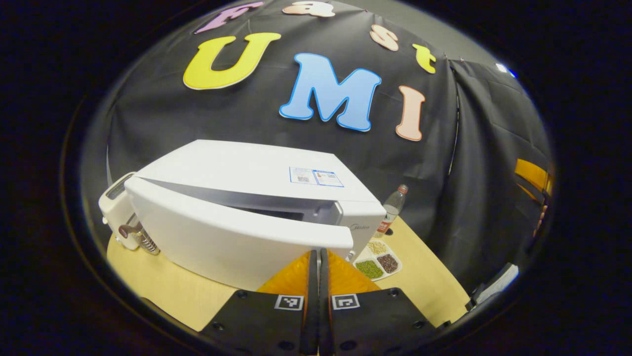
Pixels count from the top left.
**Determine whether the white microwave at pixel <247, 165> is positioned at a distance of less than 500 mm from the camera. Return a boolean.**
true

**How far from the camera would you say the surface at <375, 72> is in mm?**
I'd estimate 470 mm.

**Checking: how far is the white microwave at pixel <247, 165> from the surface at <422, 156> in mm?**
780 mm

**What is the distance between the camera and the surface at <422, 156> in mm?**
About 659 mm from the camera.

**Please determine whether the surface at <248, 230> is closer to the camera than the surface at <411, 85>. Return a boolean.**
true

**Compute the depth of the surface at <433, 207> in camera coordinates. I need it in mm.**
Looks like 776 mm.

**The surface at <314, 88> — depth in mm?**
Somewhere near 463 mm.

